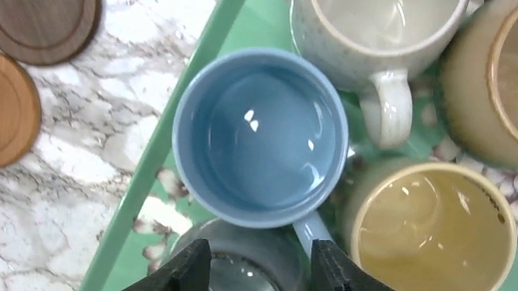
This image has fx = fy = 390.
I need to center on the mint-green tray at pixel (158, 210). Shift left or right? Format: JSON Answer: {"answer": "left"}
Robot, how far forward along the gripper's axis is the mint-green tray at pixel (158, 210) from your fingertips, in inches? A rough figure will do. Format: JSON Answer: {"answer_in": 4}
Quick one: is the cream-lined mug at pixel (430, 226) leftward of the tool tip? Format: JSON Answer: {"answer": false}
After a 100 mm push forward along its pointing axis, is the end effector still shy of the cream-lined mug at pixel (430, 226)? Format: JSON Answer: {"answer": false}
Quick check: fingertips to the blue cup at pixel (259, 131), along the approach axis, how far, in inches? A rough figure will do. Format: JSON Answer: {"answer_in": 5}
